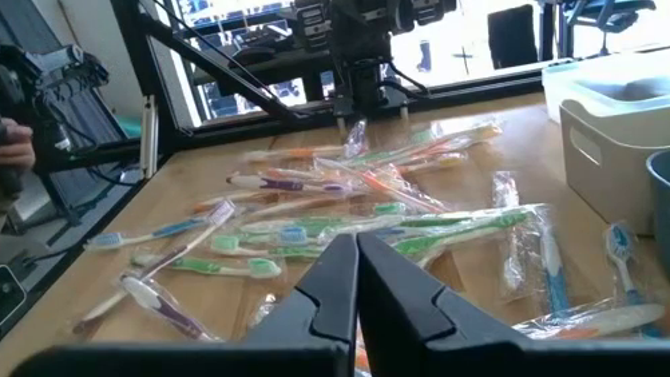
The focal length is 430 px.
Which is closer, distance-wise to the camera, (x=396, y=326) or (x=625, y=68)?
(x=396, y=326)

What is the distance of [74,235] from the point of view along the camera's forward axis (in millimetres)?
533

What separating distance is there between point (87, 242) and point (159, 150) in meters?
0.29

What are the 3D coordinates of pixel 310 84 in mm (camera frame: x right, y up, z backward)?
(-65, 275, -1137)

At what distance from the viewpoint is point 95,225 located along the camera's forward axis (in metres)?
0.55

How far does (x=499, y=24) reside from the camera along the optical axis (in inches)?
133.59

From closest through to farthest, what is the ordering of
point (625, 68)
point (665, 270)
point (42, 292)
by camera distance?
point (665, 270), point (42, 292), point (625, 68)

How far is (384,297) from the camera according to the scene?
77 millimetres

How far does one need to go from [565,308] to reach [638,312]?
40mm

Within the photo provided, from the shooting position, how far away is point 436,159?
0.54m

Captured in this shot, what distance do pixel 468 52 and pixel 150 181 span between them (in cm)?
342.8

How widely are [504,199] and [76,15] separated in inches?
135.74

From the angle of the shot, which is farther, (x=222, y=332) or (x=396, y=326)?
(x=222, y=332)

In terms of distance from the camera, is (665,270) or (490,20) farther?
(490,20)

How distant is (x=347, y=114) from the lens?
28.48 inches

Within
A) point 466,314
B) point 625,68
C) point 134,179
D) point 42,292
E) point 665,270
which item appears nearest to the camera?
point 466,314

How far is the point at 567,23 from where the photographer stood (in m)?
3.25

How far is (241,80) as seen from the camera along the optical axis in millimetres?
735

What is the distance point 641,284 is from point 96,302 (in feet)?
1.46

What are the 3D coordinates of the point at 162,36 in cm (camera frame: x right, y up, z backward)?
(-28.3, 24.8, -68.8)

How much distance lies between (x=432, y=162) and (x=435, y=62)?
3376mm

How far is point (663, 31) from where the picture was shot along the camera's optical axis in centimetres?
329.9

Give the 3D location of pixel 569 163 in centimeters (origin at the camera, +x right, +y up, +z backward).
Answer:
(23.1, 2.5, -43.5)
